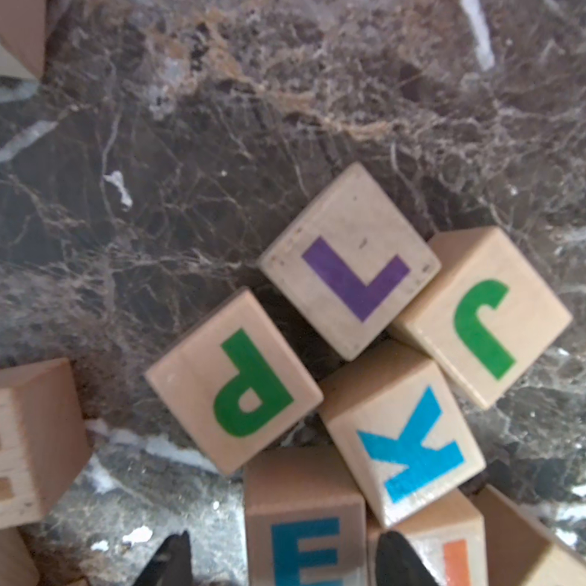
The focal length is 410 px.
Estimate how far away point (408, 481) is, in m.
0.097
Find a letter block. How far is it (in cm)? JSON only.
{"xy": [349, 262], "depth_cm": 8.8}
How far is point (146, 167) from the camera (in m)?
0.111
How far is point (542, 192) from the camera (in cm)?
12.1
